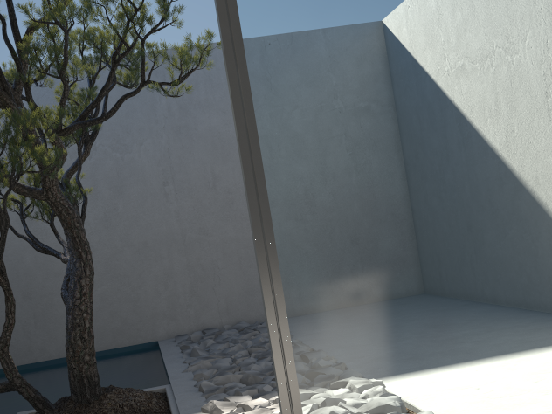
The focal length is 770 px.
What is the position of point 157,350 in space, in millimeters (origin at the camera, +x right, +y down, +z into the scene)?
(-1085, 1318, 6982)

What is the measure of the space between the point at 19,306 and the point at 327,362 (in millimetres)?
6042

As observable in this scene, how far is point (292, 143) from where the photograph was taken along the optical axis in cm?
161

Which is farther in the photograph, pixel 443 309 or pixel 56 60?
pixel 56 60

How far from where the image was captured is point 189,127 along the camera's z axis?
24.5ft

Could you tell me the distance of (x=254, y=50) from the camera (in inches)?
63.4

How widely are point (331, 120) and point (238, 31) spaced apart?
26 centimetres

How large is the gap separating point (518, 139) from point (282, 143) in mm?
516

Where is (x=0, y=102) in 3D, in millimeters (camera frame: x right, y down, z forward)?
(-1555, -590, 4307)

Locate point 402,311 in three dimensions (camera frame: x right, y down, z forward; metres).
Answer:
(0.27, 0.22, 1.64)

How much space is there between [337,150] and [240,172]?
233 inches

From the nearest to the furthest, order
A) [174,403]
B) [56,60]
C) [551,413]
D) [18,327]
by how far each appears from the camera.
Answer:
[551,413] → [56,60] → [174,403] → [18,327]

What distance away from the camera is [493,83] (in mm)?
1704

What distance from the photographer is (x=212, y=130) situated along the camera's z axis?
295 inches

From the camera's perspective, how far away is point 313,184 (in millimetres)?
1618

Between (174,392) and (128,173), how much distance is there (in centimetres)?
311

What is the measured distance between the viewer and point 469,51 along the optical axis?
1.70 m

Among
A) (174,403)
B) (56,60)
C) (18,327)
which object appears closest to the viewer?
(56,60)

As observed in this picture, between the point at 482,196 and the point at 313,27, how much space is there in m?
0.51

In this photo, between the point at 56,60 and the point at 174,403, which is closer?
the point at 56,60

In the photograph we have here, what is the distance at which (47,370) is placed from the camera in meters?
6.76

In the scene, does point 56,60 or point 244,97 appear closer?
point 244,97

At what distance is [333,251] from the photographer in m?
1.62
